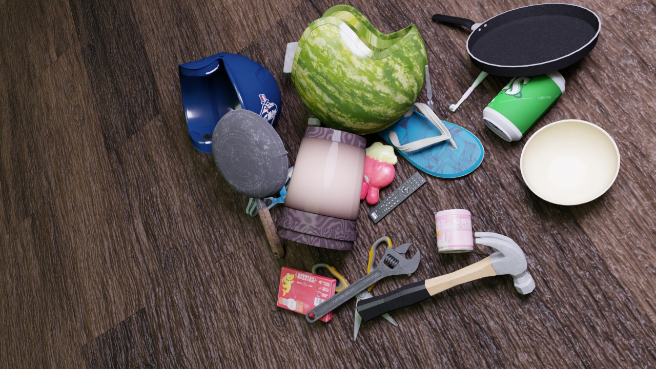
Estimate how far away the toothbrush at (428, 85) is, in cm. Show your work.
Edge pixels: (426, 65), (431, 109)
Physical size across the line of sight ≈ 8.7 cm
Apparent size = √((431 - 426)² + (109 - 65)²) = 44 px
Focal length ≈ 470 px
Distance from the camera = focal length × physical size / apparent size = 470 × 8.7 / 44 = 92.9 cm
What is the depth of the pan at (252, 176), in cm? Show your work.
Edge pixels: (212, 141), (283, 250)
Physical size across the line of sight ≈ 28.4 cm
Apparent size = √((283 - 212)² + (250 - 141)²) = 130 px
Distance from the camera = focal length × physical size / apparent size = 470 × 28.4 / 130 = 102.7 cm
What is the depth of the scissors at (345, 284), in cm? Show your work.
Edge pixels: (323, 263), (355, 340)
Physical size across the line of sight ≈ 17.4 cm
Apparent size = √((355 - 323)² + (340 - 263)²) = 83 px
Distance from the camera = focal length × physical size / apparent size = 470 × 17.4 / 83 = 98.5 cm
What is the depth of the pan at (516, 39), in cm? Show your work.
Edge pixels: (432, 17), (599, 31)
Physical size across the line of sight ≈ 32.9 cm
Apparent size = √((599 - 432)² + (31 - 17)²) = 168 px
Distance from the camera = focal length × physical size / apparent size = 470 × 32.9 / 168 = 92.0 cm
